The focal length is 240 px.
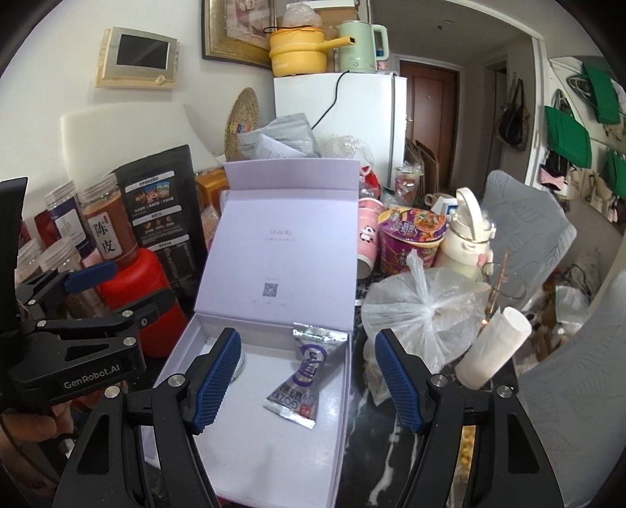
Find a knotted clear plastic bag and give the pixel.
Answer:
[422,312]

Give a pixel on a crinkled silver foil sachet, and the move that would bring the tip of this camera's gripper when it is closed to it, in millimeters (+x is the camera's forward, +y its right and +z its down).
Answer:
[301, 375], offset (122, -8, 85)

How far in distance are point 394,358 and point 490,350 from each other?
0.733ft

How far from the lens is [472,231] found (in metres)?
0.328

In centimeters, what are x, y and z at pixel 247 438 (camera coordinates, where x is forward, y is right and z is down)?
(22.5, -7.2, 20.2)

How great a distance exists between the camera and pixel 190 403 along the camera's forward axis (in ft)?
0.223

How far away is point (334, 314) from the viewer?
0.971ft

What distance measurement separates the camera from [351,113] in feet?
2.453

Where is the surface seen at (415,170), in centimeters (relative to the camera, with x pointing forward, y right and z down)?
(62.0, 31.6, -28.5)

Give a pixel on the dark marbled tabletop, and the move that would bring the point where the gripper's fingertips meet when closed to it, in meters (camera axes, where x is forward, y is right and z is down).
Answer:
(375, 461), offset (0.069, 0.075, 0.183)

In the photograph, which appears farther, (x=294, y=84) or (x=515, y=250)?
(x=294, y=84)

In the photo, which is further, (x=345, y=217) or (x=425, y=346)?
(x=345, y=217)

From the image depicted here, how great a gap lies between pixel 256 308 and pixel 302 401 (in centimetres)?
13.3

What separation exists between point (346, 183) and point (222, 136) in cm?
53.0

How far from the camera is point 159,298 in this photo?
14.1cm

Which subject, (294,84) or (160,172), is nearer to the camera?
(160,172)

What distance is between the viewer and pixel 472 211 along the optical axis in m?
0.306

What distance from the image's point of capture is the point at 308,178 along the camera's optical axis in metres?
0.369

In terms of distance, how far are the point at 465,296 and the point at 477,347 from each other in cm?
7.2

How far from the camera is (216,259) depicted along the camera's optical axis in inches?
13.66
